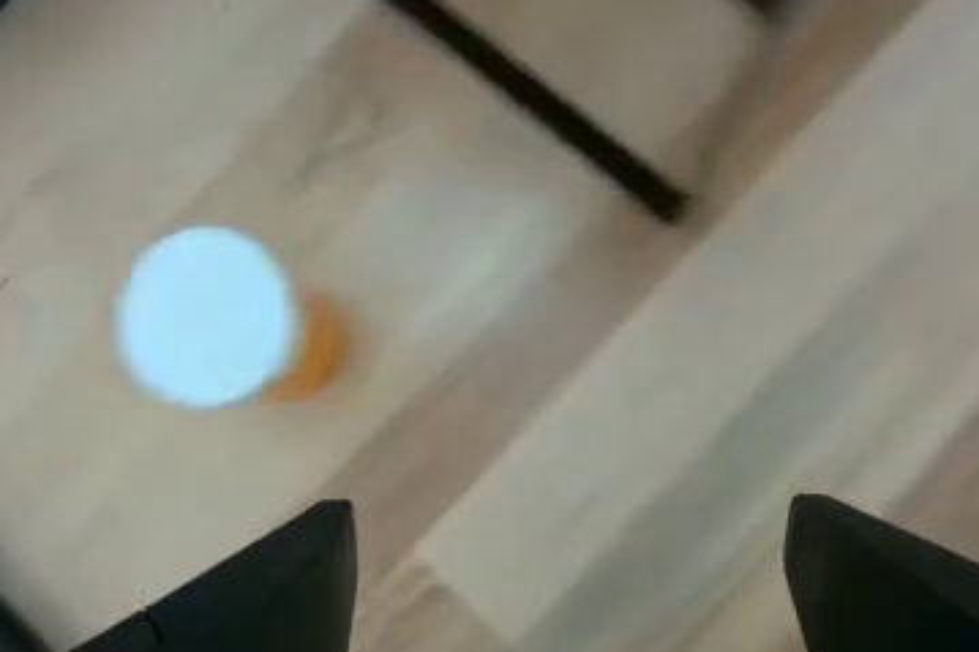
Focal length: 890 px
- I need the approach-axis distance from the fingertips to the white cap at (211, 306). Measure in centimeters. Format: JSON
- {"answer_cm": 12.1}
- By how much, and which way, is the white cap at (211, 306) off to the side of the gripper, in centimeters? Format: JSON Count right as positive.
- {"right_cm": -8.1}
